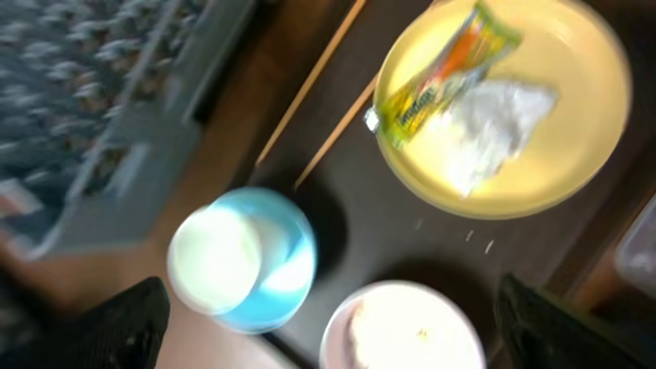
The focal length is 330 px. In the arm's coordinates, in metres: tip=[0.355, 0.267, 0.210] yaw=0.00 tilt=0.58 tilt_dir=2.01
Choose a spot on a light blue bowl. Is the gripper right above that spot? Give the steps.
Light blue bowl: at (274, 300)
Spot straight below the gripper: (389, 242)
Gap right in the picture ≈ -0.107 m
Gap up in the picture ≈ -0.058 m
Picture right, in the arm's axes = (cos(yaw), sin(yaw)) = (cos(0.00), sin(0.00)) = (1.000, 0.000)
Picture up, in the arm's axes = (-sin(yaw), cos(yaw)) = (0.000, 1.000)
Move = gap right × picture right + gap up × picture up = -0.107 × (1.000, 0.000) + (-0.058) × (0.000, 1.000) = (-0.107, -0.058) m
Goal = tip + move = (0.355, 0.267) + (-0.107, -0.058) = (0.248, 0.209) m
Length of the move = √((-0.107)² + (-0.058)²) = 0.122 m
Lined up (within 0.02 m)? 0.122 ≥ 0.02, so no
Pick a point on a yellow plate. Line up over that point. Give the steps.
Yellow plate: at (568, 56)
Spot straight below the gripper: (389, 242)
Gap right in the picture ≈ 0.141 m
Gap up in the picture ≈ 0.150 m
Picture right, in the arm's axes = (cos(yaw), sin(yaw)) = (cos(0.00), sin(0.00)) = (1.000, 0.000)
Picture up, in the arm's axes = (-sin(yaw), cos(yaw)) = (0.000, 1.000)
Move = gap right × picture right + gap up × picture up = 0.141 × (1.000, 0.000) + 0.150 × (0.000, 1.000) = (0.141, 0.150) m
Goal = tip + move = (0.355, 0.267) + (0.141, 0.150) = (0.496, 0.417) m
Length of the move = √(0.141² + 0.150²) = 0.206 m
Lined up before moving (within 0.02 m)? 0.206 ≥ 0.02, so no
